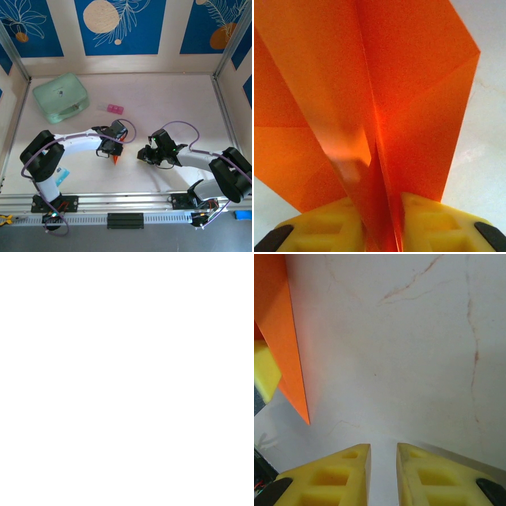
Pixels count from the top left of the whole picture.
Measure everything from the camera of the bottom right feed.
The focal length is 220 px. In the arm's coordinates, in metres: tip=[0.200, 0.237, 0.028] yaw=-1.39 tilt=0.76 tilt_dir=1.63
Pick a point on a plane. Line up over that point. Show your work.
Plane: at (263, 291)
Spot straight below the gripper: (410, 435)
Gap right in the picture ≈ -0.092 m
Gap up in the picture ≈ 0.064 m
Picture right, in the arm's axes = (cos(yaw), sin(yaw)) = (cos(-1.39), sin(-1.39)) = (0.180, -0.984)
Picture up, in the arm's axes = (-sin(yaw), cos(yaw)) = (0.984, 0.180)
Move = gap right × picture right + gap up × picture up = -0.092 × (0.180, -0.984) + 0.064 × (0.984, 0.180) = (0.046, 0.102) m
Goal = tip + move = (0.200, 0.237) + (0.046, 0.102) = (0.246, 0.339) m
Length of the move = √(0.046² + 0.102²) = 0.112 m
Lined up before moving (within 0.02 m)? 0.112 ≥ 0.02, so no
